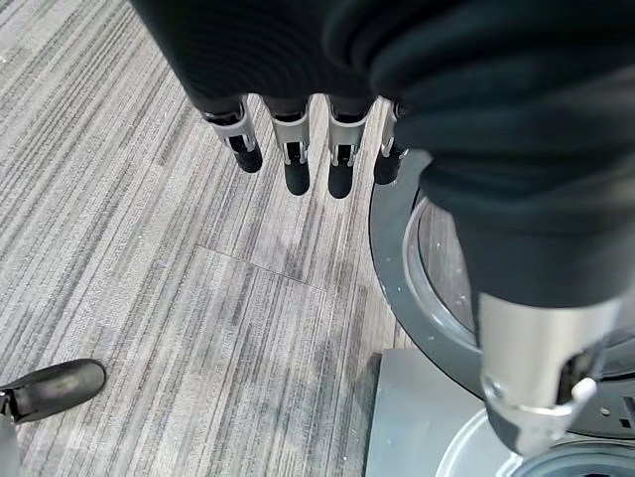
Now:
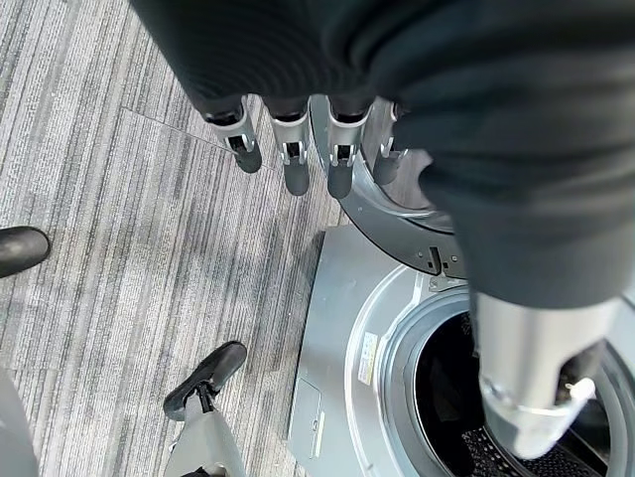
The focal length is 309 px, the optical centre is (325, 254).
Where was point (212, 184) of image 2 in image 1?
[269, 308]
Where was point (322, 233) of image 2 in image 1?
[378, 355]
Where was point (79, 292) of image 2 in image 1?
[123, 432]
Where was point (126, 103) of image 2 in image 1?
[201, 241]
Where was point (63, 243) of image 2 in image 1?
[119, 377]
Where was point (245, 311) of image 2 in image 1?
[294, 455]
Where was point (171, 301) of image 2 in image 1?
[215, 443]
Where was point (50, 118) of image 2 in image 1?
[133, 257]
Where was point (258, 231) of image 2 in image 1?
[311, 355]
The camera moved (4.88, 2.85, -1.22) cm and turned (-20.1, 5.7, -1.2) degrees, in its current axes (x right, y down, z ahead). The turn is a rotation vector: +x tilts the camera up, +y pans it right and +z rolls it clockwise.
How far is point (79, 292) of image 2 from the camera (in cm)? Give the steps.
In image 1: (123, 432)
Lens distortion: small
With the camera's turn undone = (123, 432) rotated by (20.1, -5.7, 1.2) degrees = (103, 310)
Shift in x = 103 − 79 = 24 px
Pixels from centre = 103 − 325 = -222 px
Depth = (focal length × move right − pixels from centre × move ahead) ÷ shift = (309 × 4.88 − (-222) × (-1.22)) ÷ 24 = (1507.92 − 270.84) ÷ 24 = 1237.08 ÷ 24 = 51.5 cm
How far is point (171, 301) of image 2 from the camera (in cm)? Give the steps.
In image 1: (215, 443)
Lens distortion: small
With the camera's turn undone = (215, 443) rotated by (20.1, -5.7, 1.2) degrees = (194, 318)
Shift in x = 194 − 171 = 23 px
Pixels from centre = 194 − 325 = -131 px
Depth = (focal length × move right − pixels from centre × move ahead) ÷ shift = (309 × 4.88 − (-131) × (-1.22)) ÷ 23 = (1507.92 − 159.82) ÷ 23 = 1348.1 ÷ 23 = 58.6 cm
